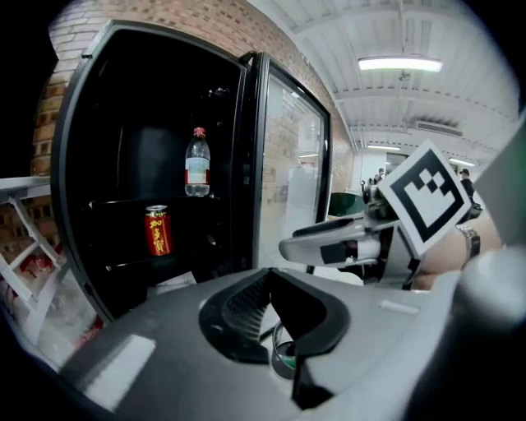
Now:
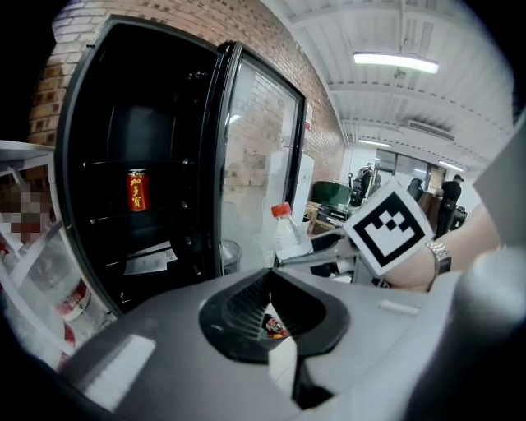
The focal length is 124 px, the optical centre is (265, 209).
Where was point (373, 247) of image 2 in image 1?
moved
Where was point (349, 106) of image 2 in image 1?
[356, 113]
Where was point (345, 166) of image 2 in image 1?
[356, 174]
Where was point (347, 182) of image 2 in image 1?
[359, 190]
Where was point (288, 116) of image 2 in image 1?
[316, 136]
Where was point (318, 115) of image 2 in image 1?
hidden
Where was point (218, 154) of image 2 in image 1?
[257, 191]
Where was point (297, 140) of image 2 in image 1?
[325, 161]
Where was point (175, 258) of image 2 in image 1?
hidden
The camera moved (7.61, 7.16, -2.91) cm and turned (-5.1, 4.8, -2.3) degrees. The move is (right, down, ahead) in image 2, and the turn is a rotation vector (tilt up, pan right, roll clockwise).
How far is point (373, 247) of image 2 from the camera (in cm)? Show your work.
In image 1: it moved, so can't triangulate
Depth by eye: about 9.0 cm
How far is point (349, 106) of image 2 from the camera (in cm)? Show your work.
In image 1: (356, 113)
Lens distortion: too large to triangulate
Depth by eye: about 232.4 cm
